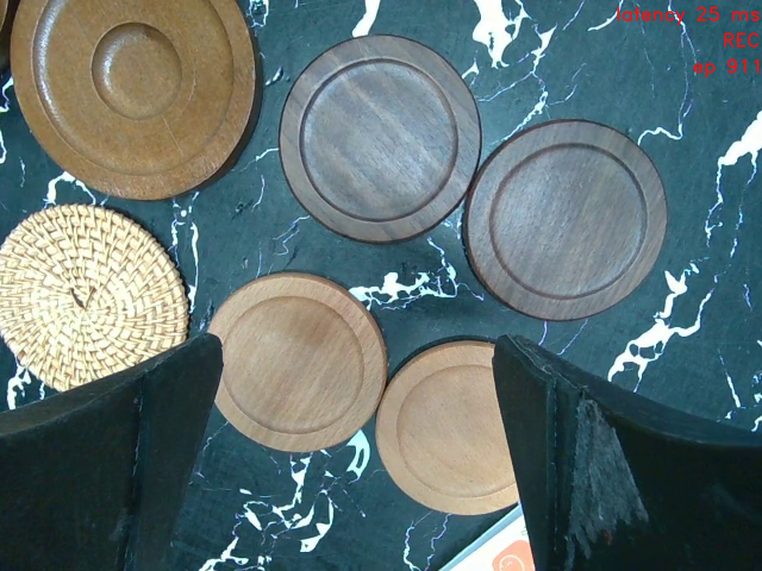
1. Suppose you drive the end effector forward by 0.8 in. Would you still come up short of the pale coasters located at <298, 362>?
yes
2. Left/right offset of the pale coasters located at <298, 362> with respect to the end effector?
1.2 in left
